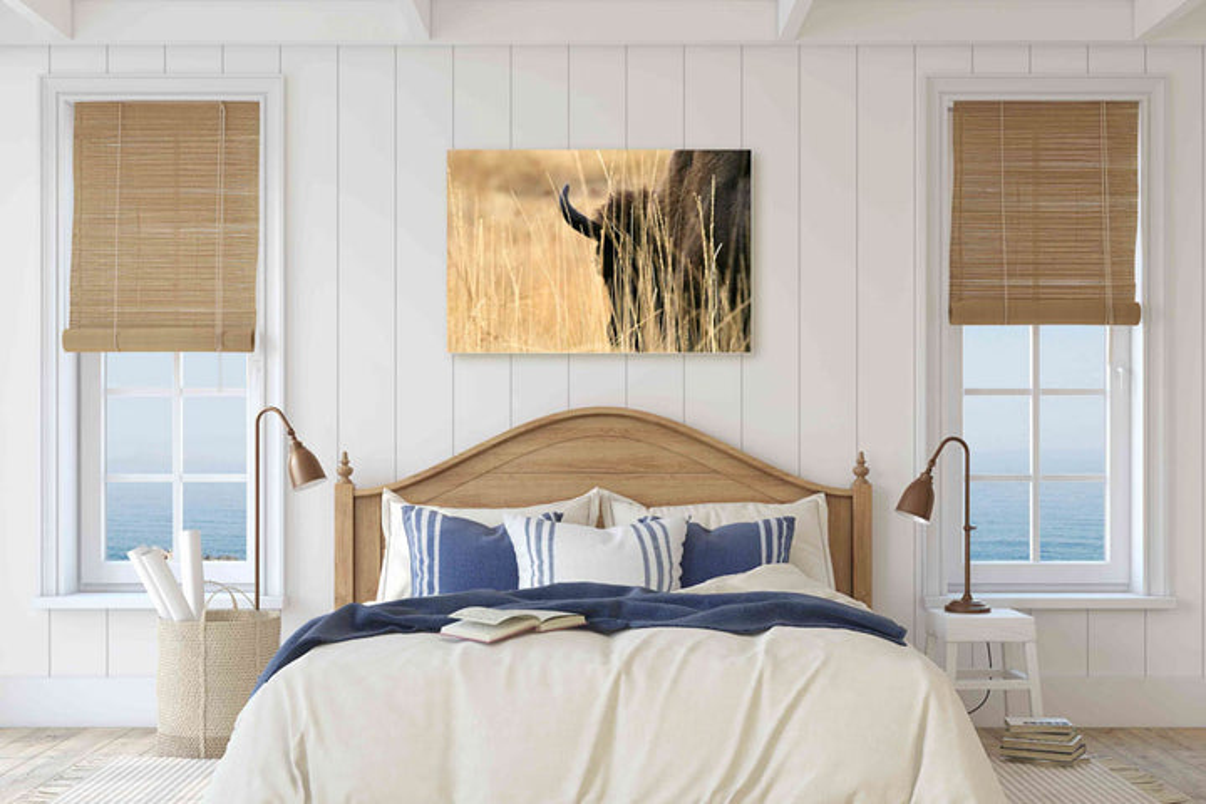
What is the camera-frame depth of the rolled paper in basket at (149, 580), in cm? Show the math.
Edge pixels: (135, 547), (172, 620)
Real size across the view ≈ 27.1 cm
Apparent size = √((172 − 135)² + (620 − 547)²) = 82 px
Focal length ≈ 1100 px
Distance = focal length × real size ÷ apparent size = 1100 × 27.1 ÷ 82 = 363.5 cm
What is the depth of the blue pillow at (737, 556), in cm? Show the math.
Edge pixels: (682, 554), (791, 548)
Real size across the view ≈ 36.3 cm
Apparent size = √((791 − 682)² + (554 − 548)²) = 109 px
Distance = focal length × real size ÷ apparent size = 1100 × 36.3 ÷ 109 = 366.3 cm
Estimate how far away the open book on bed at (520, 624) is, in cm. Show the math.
Edge pixels: (444, 625), (583, 625)
Real size across the view ≈ 34.6 cm
Apparent size = 583 − 444 = 139 px
Distance = focal length × real size ÷ apparent size = 1100 × 34.6 ÷ 139 = 273.8 cm
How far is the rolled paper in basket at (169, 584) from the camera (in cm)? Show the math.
Edge pixels: (145, 548), (182, 622)
Real size across the view ≈ 27.6 cm
Apparent size = √((182 − 145)² + (622 − 548)²) = 83 px
Distance = focal length × real size ÷ apparent size = 1100 × 27.6 ÷ 83 = 365.8 cm
